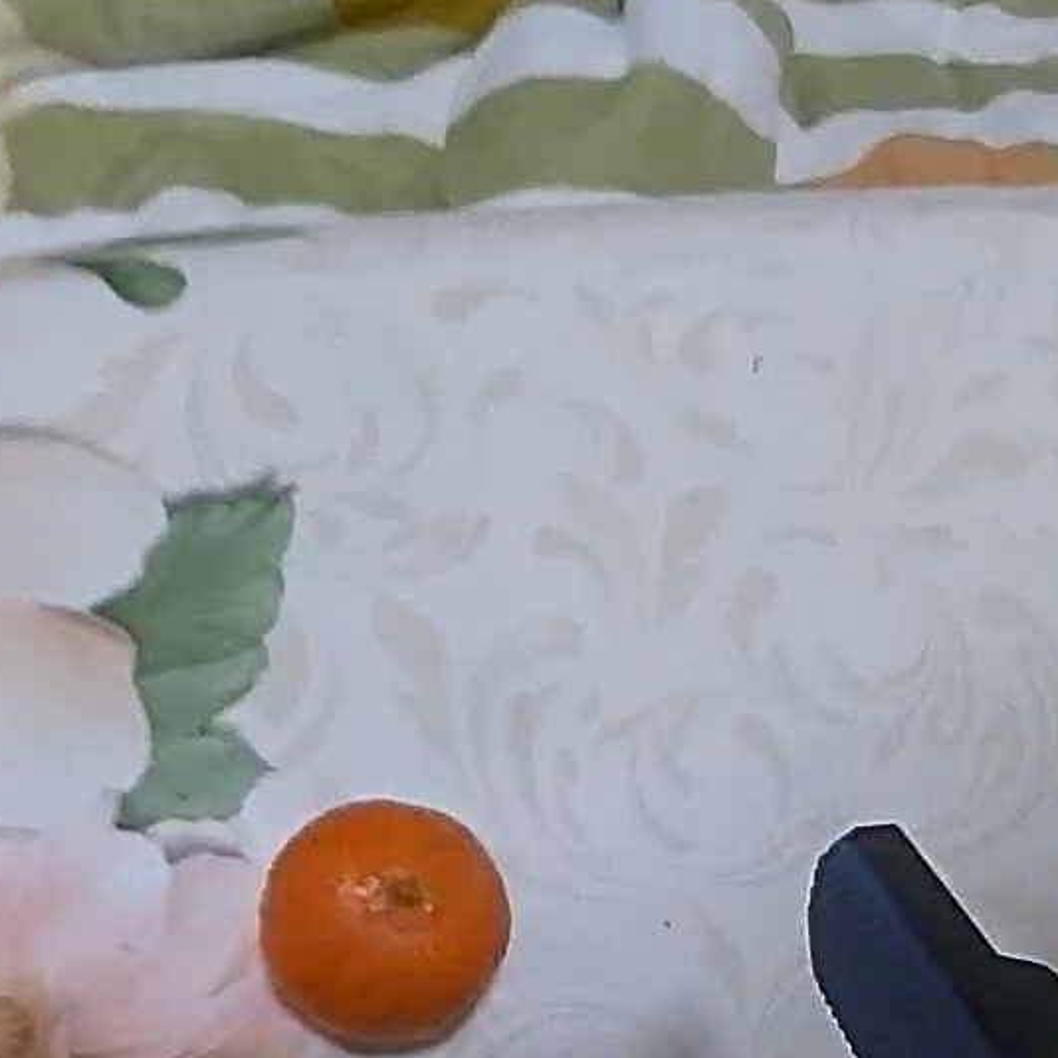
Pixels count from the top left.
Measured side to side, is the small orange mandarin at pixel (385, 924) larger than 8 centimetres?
no
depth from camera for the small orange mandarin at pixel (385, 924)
Around 15.9 centimetres.
